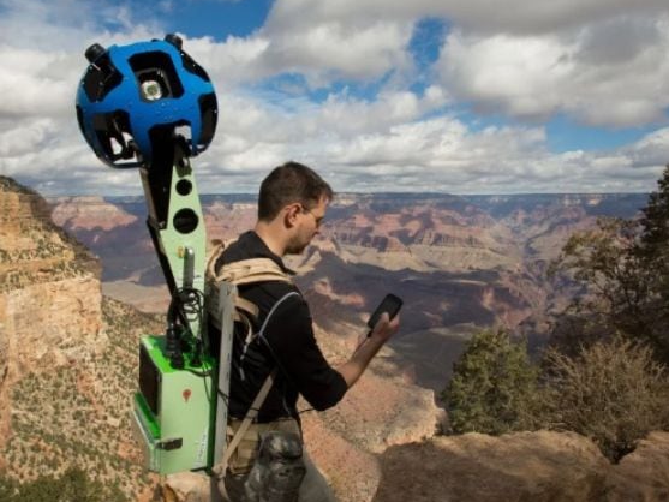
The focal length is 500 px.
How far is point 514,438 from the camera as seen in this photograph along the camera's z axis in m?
7.58

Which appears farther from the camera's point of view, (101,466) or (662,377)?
(101,466)

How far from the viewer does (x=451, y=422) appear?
32.8 meters

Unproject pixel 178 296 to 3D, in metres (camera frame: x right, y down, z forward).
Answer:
(-0.94, 0.27, 3.02)

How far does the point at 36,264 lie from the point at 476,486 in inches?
1293

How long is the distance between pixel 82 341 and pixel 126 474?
10.6m

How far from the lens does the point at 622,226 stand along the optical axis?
83.2ft

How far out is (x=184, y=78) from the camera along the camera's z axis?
9.40 ft

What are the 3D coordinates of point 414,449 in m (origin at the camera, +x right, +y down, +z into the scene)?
(1.15, 2.85, 7.24)

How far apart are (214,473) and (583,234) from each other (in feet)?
85.3

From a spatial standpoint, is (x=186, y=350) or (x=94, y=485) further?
(x=94, y=485)

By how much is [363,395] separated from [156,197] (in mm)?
65679

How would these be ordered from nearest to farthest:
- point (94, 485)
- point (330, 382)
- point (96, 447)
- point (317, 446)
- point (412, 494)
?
point (330, 382) → point (412, 494) → point (94, 485) → point (96, 447) → point (317, 446)

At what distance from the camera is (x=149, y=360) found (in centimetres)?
316

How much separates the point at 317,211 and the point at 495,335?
31259 millimetres

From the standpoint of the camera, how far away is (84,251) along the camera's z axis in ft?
125

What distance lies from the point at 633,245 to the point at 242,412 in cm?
2723

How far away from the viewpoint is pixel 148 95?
2812 millimetres

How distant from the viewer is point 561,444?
7281 mm

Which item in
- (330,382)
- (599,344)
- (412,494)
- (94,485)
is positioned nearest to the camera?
(330,382)

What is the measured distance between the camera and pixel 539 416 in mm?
12898

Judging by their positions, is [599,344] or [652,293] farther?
[652,293]

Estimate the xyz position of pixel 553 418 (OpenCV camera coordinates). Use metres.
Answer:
(5.16, 3.95, 11.92)
